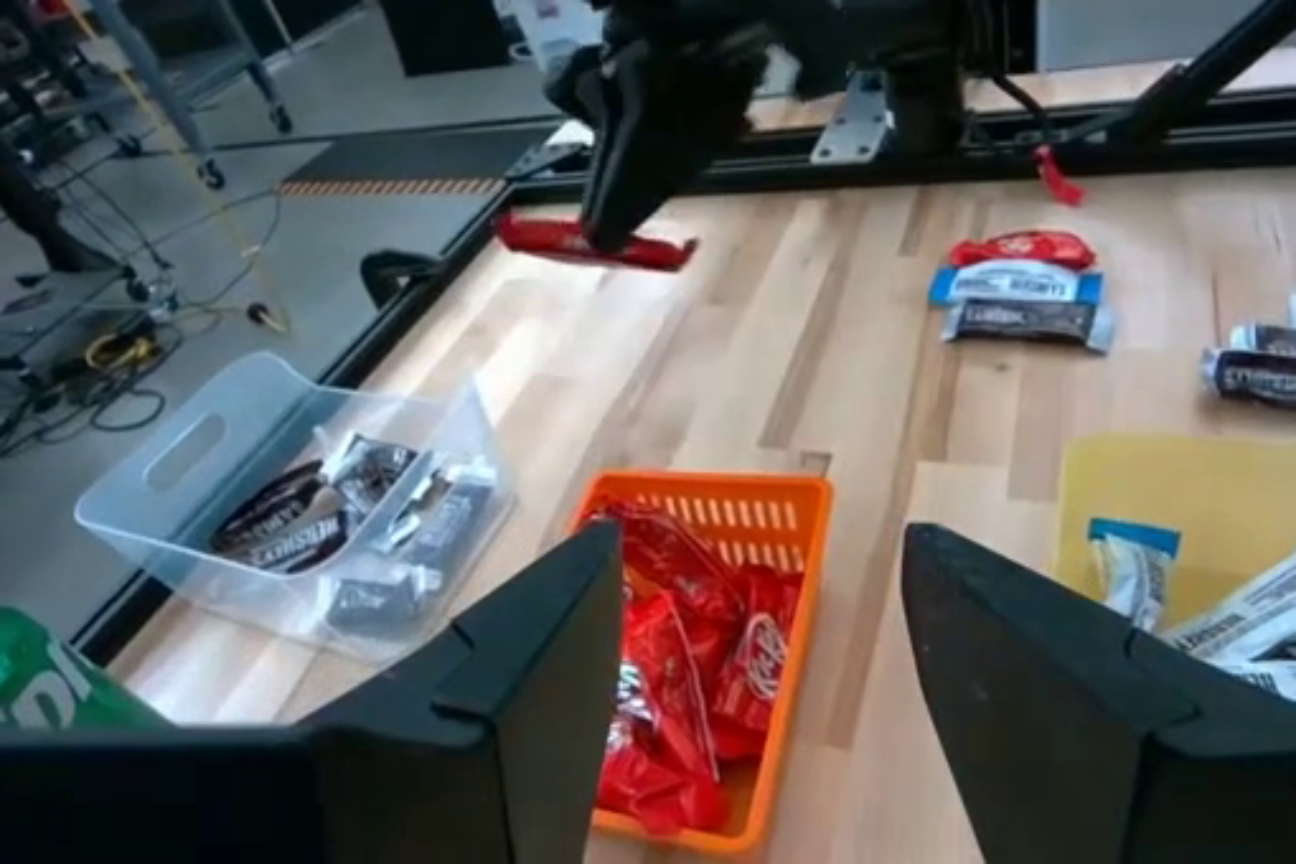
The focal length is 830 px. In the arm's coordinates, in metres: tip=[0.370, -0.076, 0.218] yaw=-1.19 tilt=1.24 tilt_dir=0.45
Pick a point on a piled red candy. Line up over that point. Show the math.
Piled red candy: pixel (710, 626)
Where the gripper would land: below the image
Gap right in the image ~ -0.043 m
Gap up in the image ~ 0.140 m
Image right, in the arm's axes = (cos(yaw), sin(yaw)) = (cos(-1.19), sin(-1.19)) = (0.372, -0.928)
Image up, in the arm's axes = (-sin(yaw), cos(yaw)) = (0.928, 0.372)
Move = gap right * image right + gap up * image up = -0.043 * (0.372, -0.928) + 0.140 * (0.928, 0.372) = (0.114, 0.092) m
Target = tip + move = (0.370, -0.076) + (0.114, 0.092) = (0.484, 0.016) m
Length of the move = sqrt(0.114**2 + 0.092**2) = 0.146 m
Already lined up (within 0.02 m)? 0.146 >= 0.02, so no
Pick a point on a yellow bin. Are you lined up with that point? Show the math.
Yellow bin: pixel (1238, 494)
Where the gripper would land: below the image
Gap right in the image ~ 0.168 m
Gap up in the image ~ 0.150 m
Image right, in the arm's axes = (cos(yaw), sin(yaw)) = (cos(-1.19), sin(-1.19)) = (0.372, -0.928)
Image up, in the arm's axes = (-sin(yaw), cos(yaw)) = (0.928, 0.372)
Move = gap right * image right + gap up * image up = 0.168 * (0.372, -0.928) + 0.150 * (0.928, 0.372) = (0.202, -0.100) m
Target = tip + move = (0.370, -0.076) + (0.202, -0.100) = (0.572, -0.176) m
Length of the move = sqrt(0.202**2 + (-0.100)**2) = 0.225 m
Lined up (within 0.02 m)? 0.225 >= 0.02, so no
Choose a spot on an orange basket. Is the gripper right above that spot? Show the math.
Orange basket: pixel (761, 517)
Where the gripper would land: below the image
Gap right in the image ~ -0.016 m
Gap up in the image ~ 0.182 m
Image right, in the arm's axes = (cos(yaw), sin(yaw)) = (cos(-1.19), sin(-1.19)) = (0.372, -0.928)
Image up, in the arm's axes = (-sin(yaw), cos(yaw)) = (0.928, 0.372)
Move = gap right * image right + gap up * image up = -0.016 * (0.372, -0.928) + 0.182 * (0.928, 0.372) = (0.163, 0.083) m
Target = tip + move = (0.370, -0.076) + (0.163, 0.083) = (0.533, 0.007) m
Length of the move = sqrt(0.163**2 + 0.083**2) = 0.183 m
Lined up (within 0.02 m)? 0.183 >= 0.02, so no
